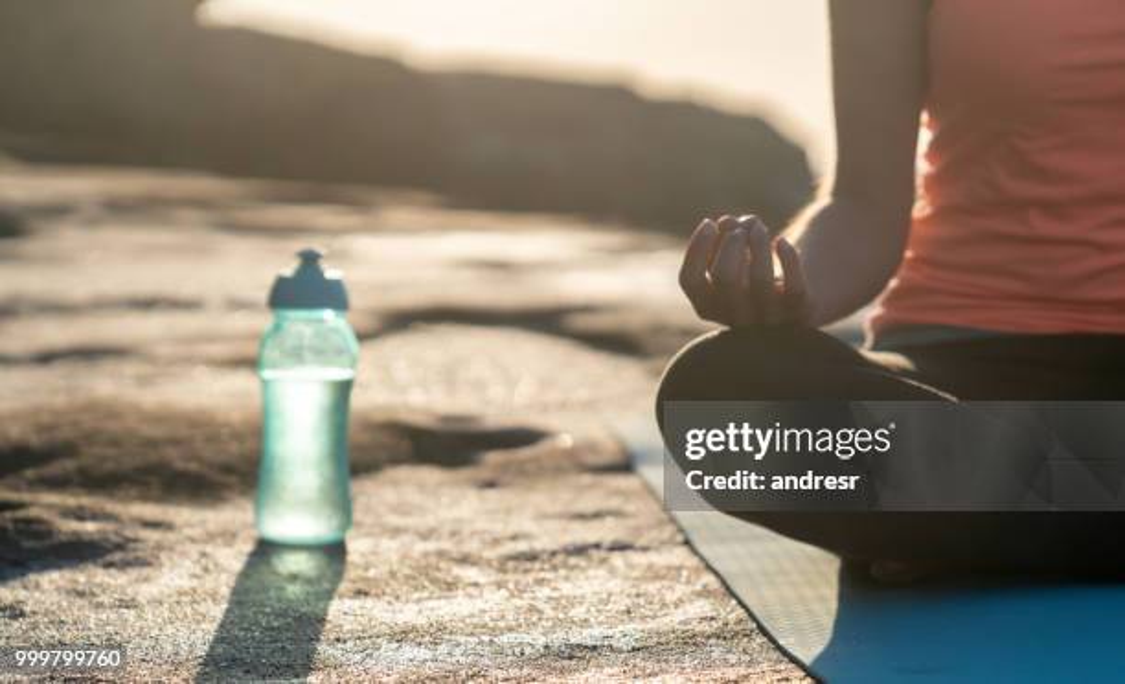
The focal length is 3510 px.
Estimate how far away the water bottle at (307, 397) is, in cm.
256.6
